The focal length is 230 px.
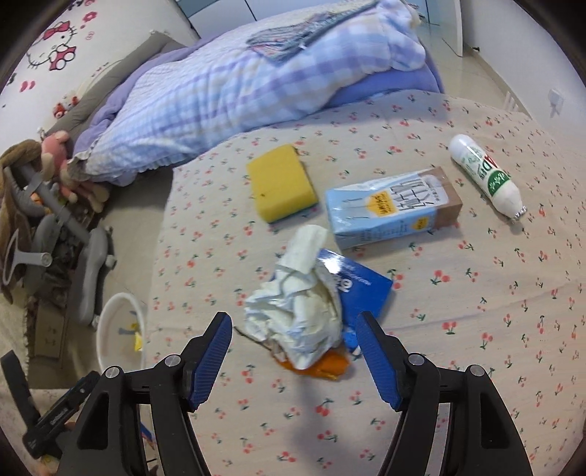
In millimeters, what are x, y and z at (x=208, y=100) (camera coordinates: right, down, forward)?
(-173, -317, 350)

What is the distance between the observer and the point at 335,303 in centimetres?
15.0

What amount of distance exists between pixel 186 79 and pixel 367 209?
0.53 meters

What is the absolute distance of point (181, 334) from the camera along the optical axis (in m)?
0.23

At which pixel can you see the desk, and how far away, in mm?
[476,293], 151 mm

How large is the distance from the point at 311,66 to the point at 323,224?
8.22 inches

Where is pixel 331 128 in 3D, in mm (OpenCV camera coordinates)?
(51, -181, 276)

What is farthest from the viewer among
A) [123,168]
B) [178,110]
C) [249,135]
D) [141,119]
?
[123,168]

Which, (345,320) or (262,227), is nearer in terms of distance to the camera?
(345,320)

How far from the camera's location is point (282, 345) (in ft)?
0.51

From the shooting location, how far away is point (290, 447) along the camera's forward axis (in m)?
0.15

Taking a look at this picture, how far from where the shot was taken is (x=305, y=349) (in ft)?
0.47

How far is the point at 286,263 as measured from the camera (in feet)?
0.47

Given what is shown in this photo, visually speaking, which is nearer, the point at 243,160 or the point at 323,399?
the point at 323,399

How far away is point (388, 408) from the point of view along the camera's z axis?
14.3 cm

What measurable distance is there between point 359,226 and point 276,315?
0.09 metres

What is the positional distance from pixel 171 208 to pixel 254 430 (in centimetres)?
35.1

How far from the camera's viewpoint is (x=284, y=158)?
0.23 meters
